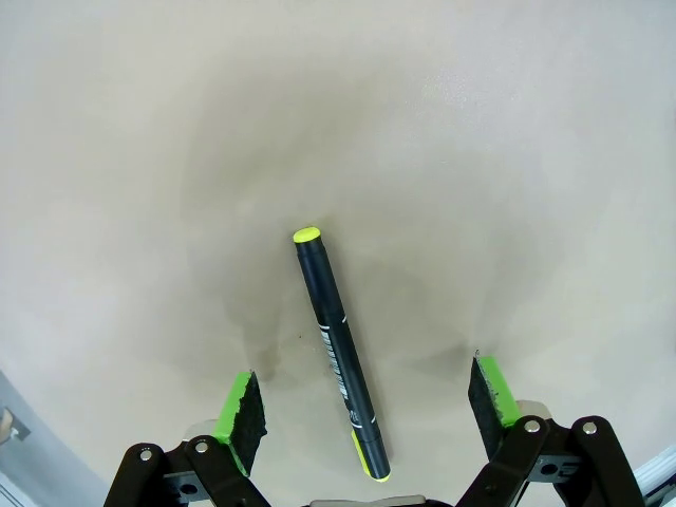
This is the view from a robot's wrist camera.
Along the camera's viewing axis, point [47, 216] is 5.2 inches out.
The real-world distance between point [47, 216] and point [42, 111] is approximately 1.8 inches.
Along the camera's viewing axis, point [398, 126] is 4.6 inches out.
